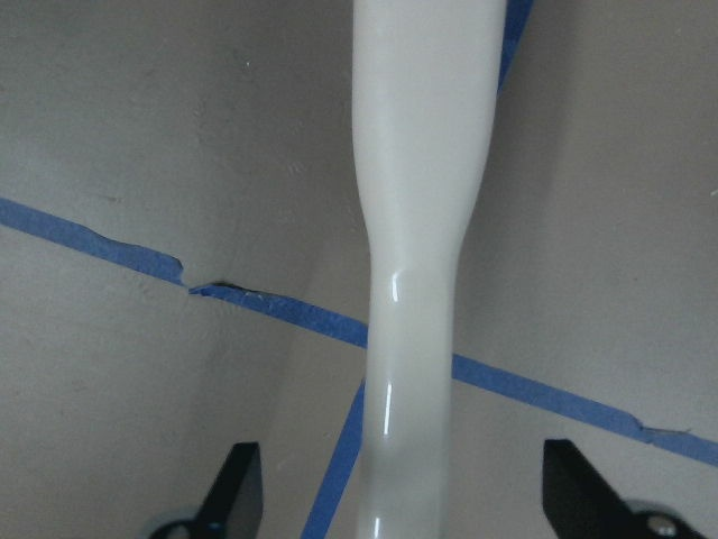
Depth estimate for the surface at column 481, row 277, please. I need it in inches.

about 8 in

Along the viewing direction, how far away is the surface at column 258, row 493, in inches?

about 6 in

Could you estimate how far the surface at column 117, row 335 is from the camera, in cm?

about 20 cm

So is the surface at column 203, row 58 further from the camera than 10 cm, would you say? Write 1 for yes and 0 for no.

1

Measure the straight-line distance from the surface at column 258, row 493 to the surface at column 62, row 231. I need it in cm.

about 13 cm

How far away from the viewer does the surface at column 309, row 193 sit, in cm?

about 19 cm

